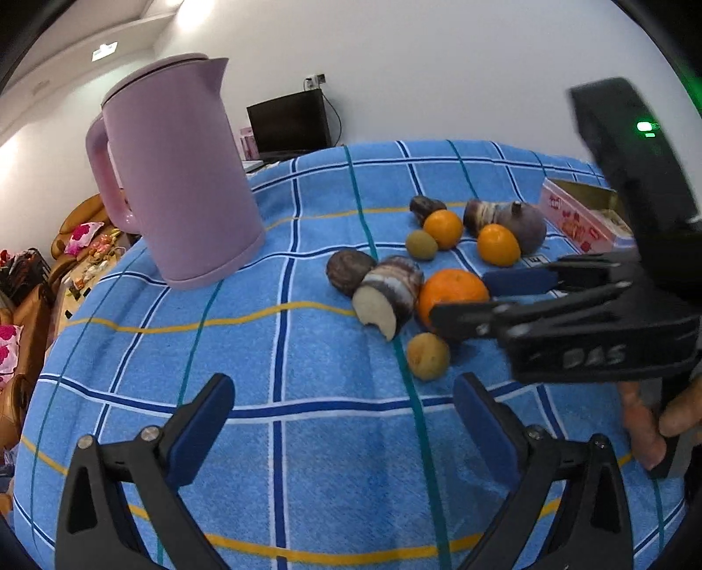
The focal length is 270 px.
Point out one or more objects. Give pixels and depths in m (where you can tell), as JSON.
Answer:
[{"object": "small yellow-brown fruit", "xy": [428, 356], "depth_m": 0.140}, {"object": "tall pink kettle", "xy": [180, 175], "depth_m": 0.185}, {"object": "pink printed box", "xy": [578, 219]}, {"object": "blue checked cloth", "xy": [306, 438], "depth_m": 0.125}]

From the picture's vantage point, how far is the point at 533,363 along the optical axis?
0.07 metres

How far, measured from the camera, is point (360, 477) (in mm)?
109

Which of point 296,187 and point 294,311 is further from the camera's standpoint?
point 296,187

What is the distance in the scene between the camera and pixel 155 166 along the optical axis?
0.17 meters

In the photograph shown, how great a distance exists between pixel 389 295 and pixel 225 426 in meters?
0.13

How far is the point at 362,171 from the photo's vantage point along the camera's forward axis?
1.059 ft

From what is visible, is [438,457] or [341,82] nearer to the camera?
[438,457]

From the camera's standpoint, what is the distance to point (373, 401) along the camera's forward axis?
0.456ft

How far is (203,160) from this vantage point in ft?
0.64

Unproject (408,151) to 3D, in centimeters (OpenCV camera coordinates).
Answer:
(9.1, -21.0, 32.8)

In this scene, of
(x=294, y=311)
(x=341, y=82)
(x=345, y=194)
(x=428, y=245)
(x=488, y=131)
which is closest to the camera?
(x=294, y=311)

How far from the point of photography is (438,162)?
0.32 m

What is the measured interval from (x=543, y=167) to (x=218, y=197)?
46.6 centimetres

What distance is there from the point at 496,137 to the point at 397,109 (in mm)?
580

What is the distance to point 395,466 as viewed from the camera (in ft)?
0.37

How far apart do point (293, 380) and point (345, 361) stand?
0.03m

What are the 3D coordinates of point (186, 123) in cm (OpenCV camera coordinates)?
(-13.5, -15.2, 16.3)
